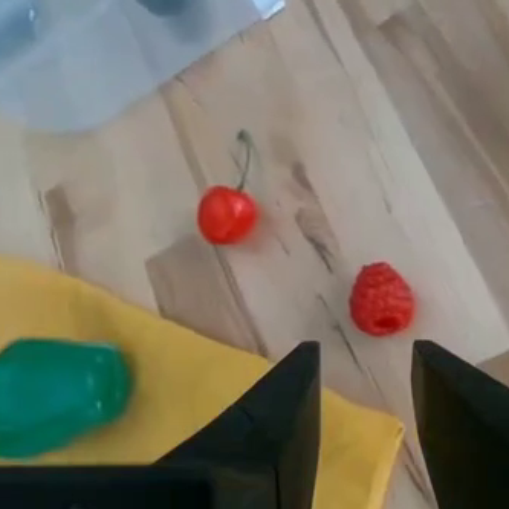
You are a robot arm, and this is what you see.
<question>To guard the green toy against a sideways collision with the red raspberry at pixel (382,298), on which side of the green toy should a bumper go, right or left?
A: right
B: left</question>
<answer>A</answer>
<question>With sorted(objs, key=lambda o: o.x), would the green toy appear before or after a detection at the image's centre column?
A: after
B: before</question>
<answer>B</answer>
